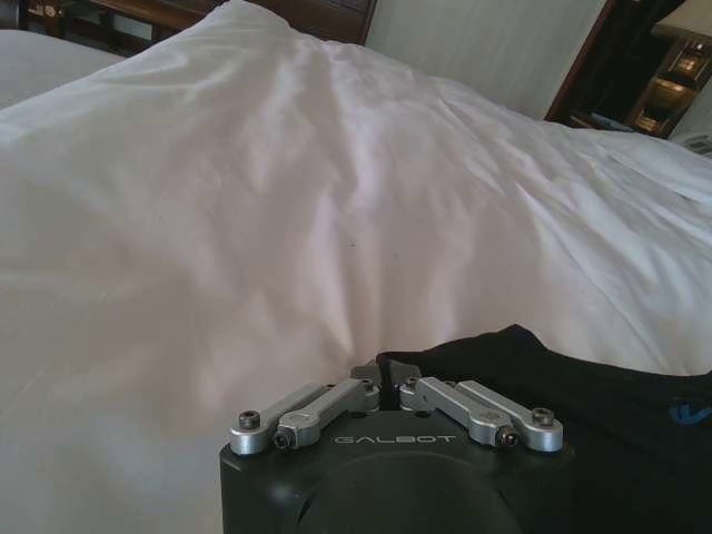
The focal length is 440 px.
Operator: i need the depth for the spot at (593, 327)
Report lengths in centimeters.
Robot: 32 cm
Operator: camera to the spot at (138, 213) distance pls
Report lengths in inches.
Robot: 9 in
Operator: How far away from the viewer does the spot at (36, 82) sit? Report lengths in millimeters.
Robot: 796 mm
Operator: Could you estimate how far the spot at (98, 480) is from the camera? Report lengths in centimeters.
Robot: 12 cm
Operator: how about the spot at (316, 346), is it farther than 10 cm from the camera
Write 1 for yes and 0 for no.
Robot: 1
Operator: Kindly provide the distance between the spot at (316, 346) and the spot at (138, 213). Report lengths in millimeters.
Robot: 122 mm
